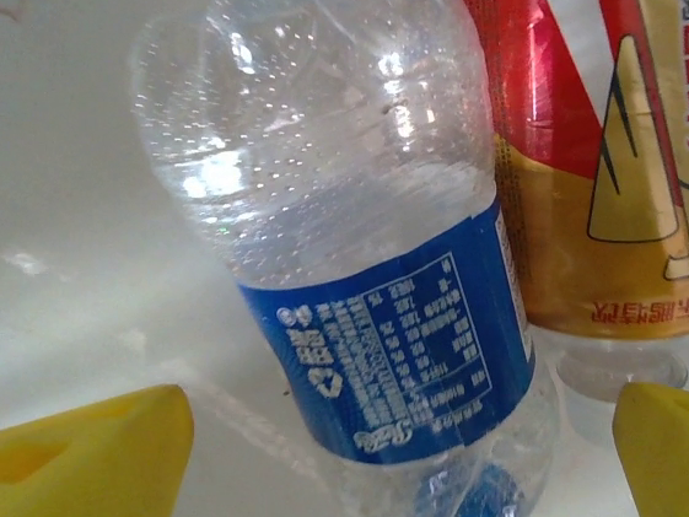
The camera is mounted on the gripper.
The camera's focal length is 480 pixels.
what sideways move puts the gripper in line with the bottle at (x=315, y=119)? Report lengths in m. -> left by 0.013 meters
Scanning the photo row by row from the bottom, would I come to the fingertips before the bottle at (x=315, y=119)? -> yes
